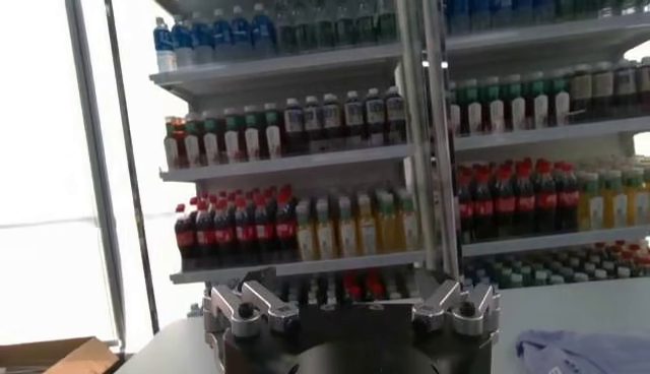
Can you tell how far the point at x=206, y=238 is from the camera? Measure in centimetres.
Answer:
The camera is 115.4 centimetres from the point at x=206, y=238.
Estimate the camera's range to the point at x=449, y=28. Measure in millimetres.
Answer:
The point at x=449, y=28 sits about 1162 millimetres away.
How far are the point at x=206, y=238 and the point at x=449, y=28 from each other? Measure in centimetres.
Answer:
About 111.9 centimetres.
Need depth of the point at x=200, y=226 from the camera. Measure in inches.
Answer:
Somewhere near 45.3 inches.
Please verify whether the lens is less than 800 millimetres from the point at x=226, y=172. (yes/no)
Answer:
No
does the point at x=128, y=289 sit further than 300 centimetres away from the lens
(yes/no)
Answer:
No
